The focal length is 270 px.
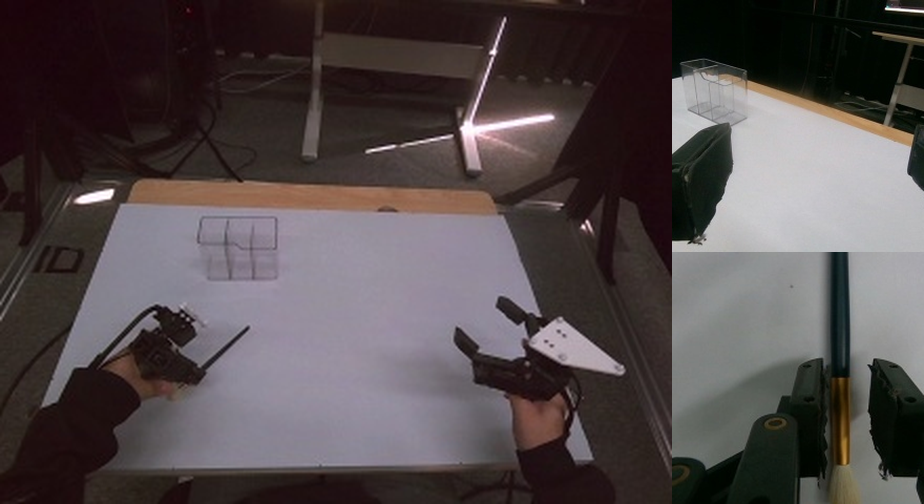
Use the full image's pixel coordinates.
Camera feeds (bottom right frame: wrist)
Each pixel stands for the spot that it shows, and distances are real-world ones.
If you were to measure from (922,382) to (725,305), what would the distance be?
0.09 meters

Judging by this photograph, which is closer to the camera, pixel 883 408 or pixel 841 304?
pixel 883 408

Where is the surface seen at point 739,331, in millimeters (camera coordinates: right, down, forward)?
(-24, -19, 112)

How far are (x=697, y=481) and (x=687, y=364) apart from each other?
0.215 feet

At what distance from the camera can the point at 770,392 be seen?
113 mm

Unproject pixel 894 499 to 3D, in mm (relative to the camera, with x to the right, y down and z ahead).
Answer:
(44, 55, 117)

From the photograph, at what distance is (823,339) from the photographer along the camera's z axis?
4.43 inches

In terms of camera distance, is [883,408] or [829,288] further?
[829,288]

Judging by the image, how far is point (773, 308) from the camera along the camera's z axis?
11.1 cm

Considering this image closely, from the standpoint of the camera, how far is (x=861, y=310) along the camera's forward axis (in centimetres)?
11.2

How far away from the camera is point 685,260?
0.11 metres

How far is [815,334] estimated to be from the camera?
0.369ft

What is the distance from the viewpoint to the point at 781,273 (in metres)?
0.11

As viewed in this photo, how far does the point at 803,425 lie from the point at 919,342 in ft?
0.24

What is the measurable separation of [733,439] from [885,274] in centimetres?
9.5

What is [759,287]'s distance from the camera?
11.1cm

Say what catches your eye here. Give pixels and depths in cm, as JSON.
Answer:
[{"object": "paintbrush", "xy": [840, 317], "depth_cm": 10.9}]
